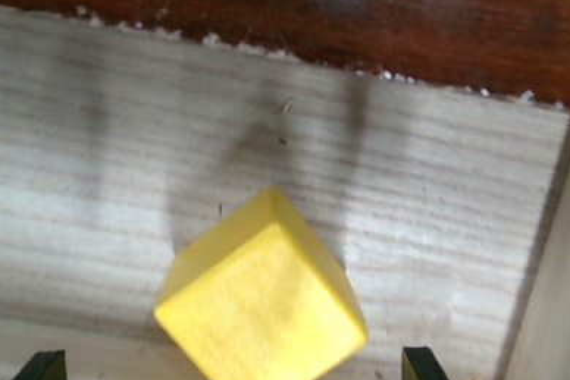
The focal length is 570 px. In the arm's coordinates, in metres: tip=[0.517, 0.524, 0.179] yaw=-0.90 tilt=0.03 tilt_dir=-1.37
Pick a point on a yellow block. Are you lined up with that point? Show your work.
Yellow block: pixel (262, 301)
Spot straight below the gripper: (235, 346)
Error right in the image ≈ 0.008 m
Error up in the image ≈ 0.014 m
Image right, in the arm's axes = (cos(yaw), sin(yaw)) = (cos(-0.90), sin(-0.90)) = (0.622, -0.783)
Image up, in the arm's axes = (-sin(yaw), cos(yaw)) = (0.783, 0.622)
Move = error right × image right + error up × image up = 0.008 × (0.622, -0.783) + 0.014 × (0.783, 0.622) = (0.016, 0.002) m
Goal = tip + move = (0.517, 0.524) + (0.016, 0.002) = (0.533, 0.526) m
Distance to move = √(0.016² + 0.002²) = 0.016 m
Lined up (within 0.02 m)? 0.016 < 0.02, so yes
